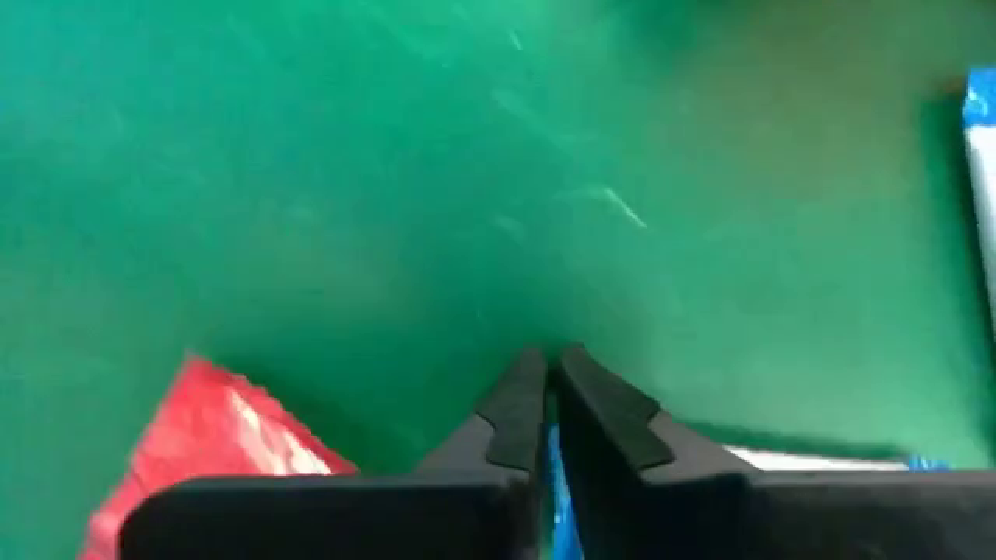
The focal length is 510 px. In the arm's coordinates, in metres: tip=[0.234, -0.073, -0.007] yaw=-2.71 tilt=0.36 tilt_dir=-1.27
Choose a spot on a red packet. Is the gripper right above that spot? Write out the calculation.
Red packet: at (223, 430)
Where the gripper would land: (554, 365)
Error right in the picture ≈ -0.067 m
Error up in the picture ≈ -0.011 m
Picture right, in the arm's axes = (cos(yaw), sin(yaw)) = (cos(-2.71), sin(-2.71)) = (-0.908, -0.418)
Picture up, in the arm's axes = (-sin(yaw), cos(yaw)) = (0.418, -0.908)
Move = error right × picture right + error up × picture up = -0.067 × (-0.908, -0.418) + (-0.011) × (0.418, -0.908) = (0.056, 0.038) m
Target = tip + move = (0.234, -0.073) + (0.056, 0.038) = (0.290, -0.035) m
Distance to move = √(0.056² + 0.038²) = 0.068 m
Lined up (within 0.02 m)? 0.068 ≥ 0.02, so no
